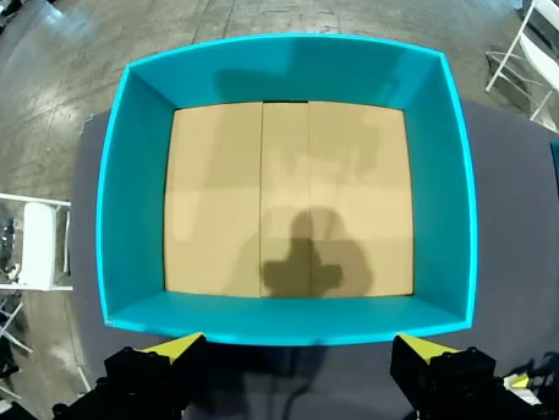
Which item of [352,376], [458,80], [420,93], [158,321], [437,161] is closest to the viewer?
[158,321]

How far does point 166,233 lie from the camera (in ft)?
1.15

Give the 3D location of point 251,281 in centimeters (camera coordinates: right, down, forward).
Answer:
(-3.8, 9.4, 33.4)

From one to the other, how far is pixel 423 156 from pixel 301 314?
0.807 feet

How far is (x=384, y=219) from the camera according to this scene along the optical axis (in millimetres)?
329

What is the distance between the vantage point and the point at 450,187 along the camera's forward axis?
9.00 inches

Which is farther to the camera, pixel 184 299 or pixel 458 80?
pixel 458 80

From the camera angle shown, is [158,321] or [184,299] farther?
[184,299]

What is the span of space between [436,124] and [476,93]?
4.716ft

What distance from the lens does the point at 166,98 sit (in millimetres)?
334

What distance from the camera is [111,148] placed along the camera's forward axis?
0.772 ft

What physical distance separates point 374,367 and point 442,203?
0.25 meters

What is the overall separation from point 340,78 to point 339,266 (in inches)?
9.58

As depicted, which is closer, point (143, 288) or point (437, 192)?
point (437, 192)

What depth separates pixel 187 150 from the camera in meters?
0.36

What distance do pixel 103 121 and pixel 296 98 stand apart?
0.36 metres

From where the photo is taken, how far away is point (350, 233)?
1.085 feet

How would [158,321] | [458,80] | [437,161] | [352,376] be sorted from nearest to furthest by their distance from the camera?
[158,321], [437,161], [352,376], [458,80]

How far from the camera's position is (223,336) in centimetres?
19.8

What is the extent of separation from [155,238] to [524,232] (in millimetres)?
613

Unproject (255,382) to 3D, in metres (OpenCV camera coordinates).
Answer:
(-0.042, 0.253, 0.321)

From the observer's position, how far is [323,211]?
337 millimetres

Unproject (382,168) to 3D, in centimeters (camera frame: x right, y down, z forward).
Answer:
(14.1, -6.0, 33.7)
